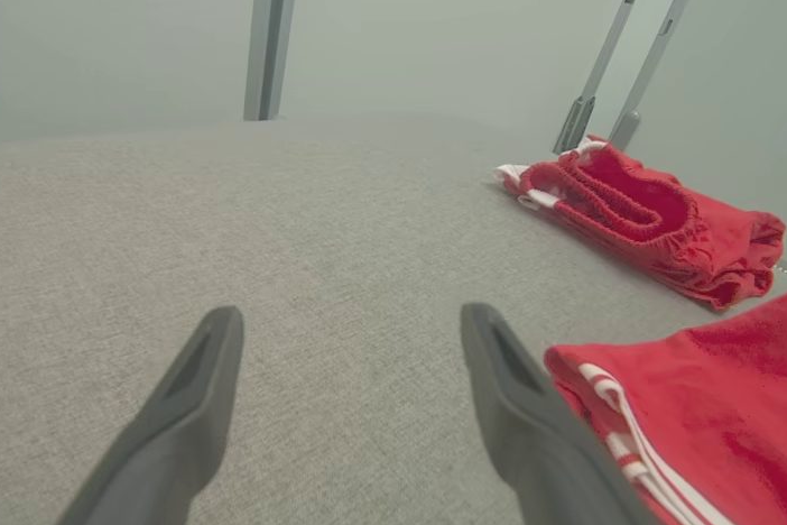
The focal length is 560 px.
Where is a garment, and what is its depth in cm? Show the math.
Pixel: (702, 243)
Opposite edges: (529, 167), (771, 274)
Apparent span = √((771 - 529)² + (274 - 167)²) = 265 px
True span ≈ 16.8 cm
Distance = focal length · true span / apparent span = 560 · 16.8 / 265 = 35.5 cm
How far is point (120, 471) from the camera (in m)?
0.070
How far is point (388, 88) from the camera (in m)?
0.916
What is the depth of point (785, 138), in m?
1.054
